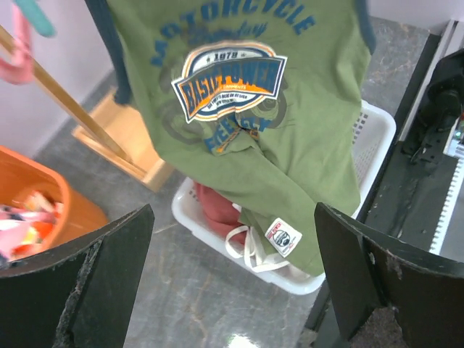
To center on the basket at (374, 128), the arm must translate right.
The red garment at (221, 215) sits 31.5 cm from the gripper's fingertips.
Along the gripper's pointing direction, the basket at (374, 128) lies ahead of the fingertips by 30.7 cm.
